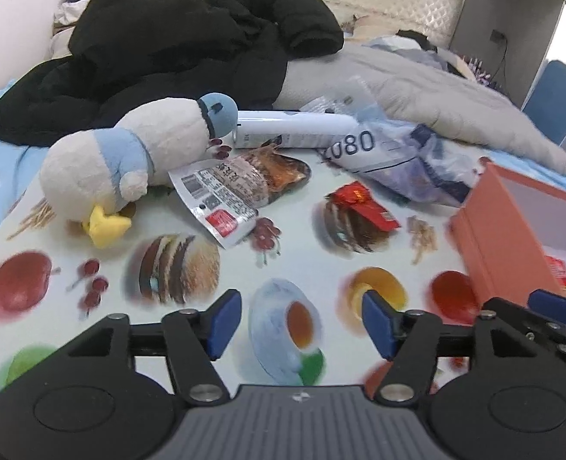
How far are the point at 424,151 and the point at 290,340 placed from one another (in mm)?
325

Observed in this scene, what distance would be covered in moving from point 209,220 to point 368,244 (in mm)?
193

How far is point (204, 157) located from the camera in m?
0.39

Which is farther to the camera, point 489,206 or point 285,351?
point 489,206

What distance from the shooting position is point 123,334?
0.08m

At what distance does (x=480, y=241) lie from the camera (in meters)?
0.37

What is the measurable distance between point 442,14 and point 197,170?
1956 mm

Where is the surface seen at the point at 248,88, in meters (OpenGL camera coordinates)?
(-0.065, 0.257, -0.549)

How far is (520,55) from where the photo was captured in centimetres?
139.3

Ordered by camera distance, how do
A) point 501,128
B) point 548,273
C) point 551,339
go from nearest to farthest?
point 551,339, point 548,273, point 501,128

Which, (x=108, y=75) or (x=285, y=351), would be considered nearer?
(x=285, y=351)

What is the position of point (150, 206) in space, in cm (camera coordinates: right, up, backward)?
(-16.6, 2.9, -38.1)

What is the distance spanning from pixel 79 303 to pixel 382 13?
1.96m

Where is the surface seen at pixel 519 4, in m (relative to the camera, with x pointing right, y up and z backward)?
(1.500, 1.458, -1.263)

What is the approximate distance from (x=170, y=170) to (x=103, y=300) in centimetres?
16.7

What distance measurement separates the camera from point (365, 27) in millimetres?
1435

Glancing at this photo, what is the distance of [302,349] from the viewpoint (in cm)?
28.0

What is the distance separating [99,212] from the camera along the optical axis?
290 millimetres

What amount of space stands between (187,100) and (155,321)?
0.26m

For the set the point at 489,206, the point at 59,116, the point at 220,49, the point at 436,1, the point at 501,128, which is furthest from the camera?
the point at 436,1

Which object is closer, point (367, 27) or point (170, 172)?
point (170, 172)

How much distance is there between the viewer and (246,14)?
0.61 meters

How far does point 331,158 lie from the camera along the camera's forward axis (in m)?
0.50
